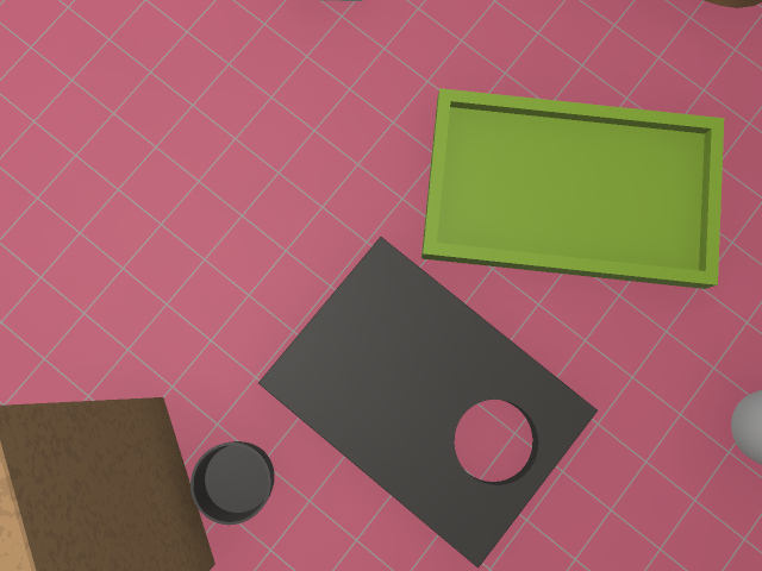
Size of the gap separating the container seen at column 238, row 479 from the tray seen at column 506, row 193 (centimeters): 13.1 cm
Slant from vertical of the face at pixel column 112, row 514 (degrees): 0 degrees
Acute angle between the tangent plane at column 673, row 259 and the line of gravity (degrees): 90 degrees
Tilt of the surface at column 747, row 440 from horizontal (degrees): 82 degrees
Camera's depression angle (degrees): 82 degrees
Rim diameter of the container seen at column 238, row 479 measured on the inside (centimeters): 3.7 cm
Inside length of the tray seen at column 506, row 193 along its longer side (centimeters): 14.2 cm
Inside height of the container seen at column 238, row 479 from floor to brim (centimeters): 1.9 cm
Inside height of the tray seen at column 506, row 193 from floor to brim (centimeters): 0.8 cm
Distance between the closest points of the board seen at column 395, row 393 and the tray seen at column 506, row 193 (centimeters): 0.7 cm
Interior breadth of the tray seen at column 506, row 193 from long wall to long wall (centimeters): 7.9 cm
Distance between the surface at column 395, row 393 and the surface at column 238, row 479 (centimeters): 9.3 cm
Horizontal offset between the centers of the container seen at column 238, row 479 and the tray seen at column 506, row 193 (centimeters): 23.5 cm
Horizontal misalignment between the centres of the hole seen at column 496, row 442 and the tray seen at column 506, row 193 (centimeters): 14.2 cm
